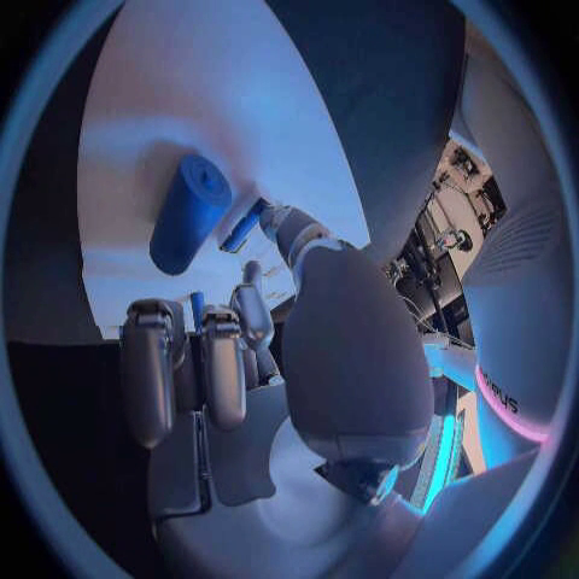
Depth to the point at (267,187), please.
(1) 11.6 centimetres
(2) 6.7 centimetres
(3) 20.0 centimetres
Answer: (1)
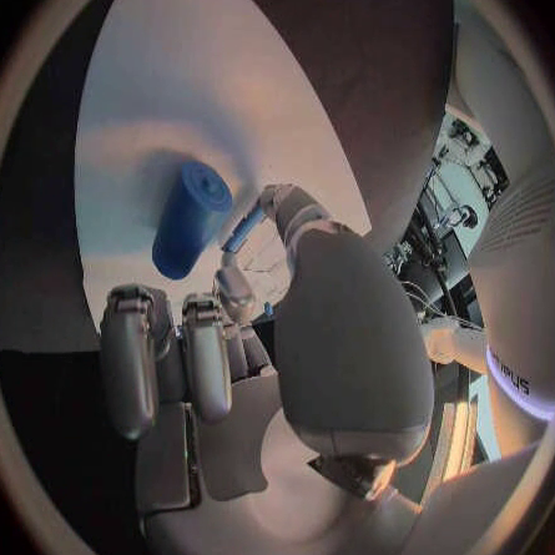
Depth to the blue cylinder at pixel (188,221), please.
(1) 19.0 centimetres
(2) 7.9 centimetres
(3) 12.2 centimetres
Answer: (2)
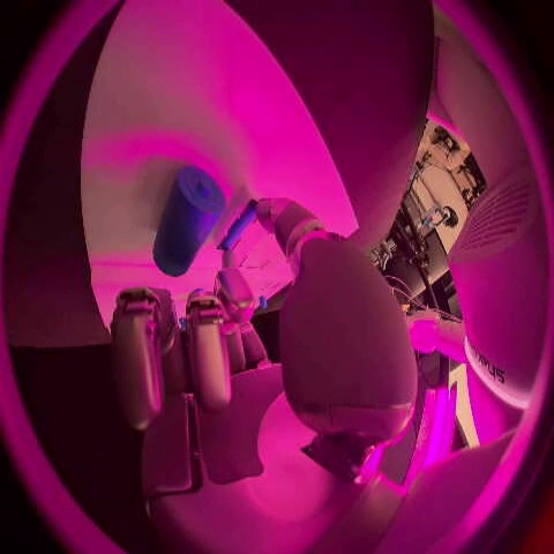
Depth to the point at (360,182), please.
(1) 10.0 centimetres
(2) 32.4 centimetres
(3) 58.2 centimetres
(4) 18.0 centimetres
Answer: (4)
